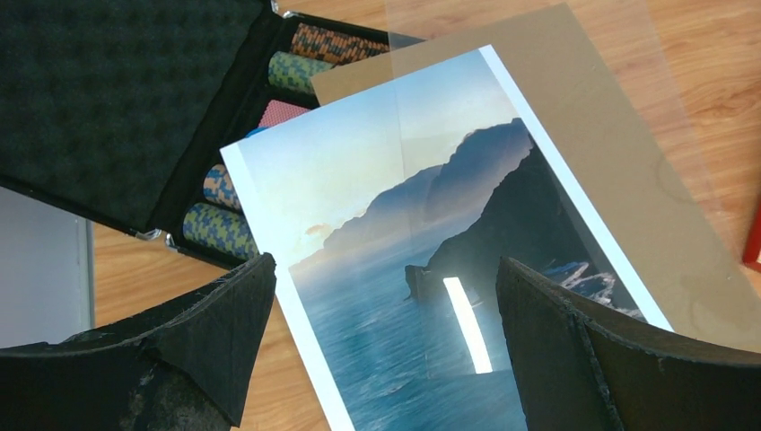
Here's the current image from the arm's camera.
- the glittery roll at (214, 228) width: 3.6 centimetres.
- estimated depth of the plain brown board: 34.9 centimetres.
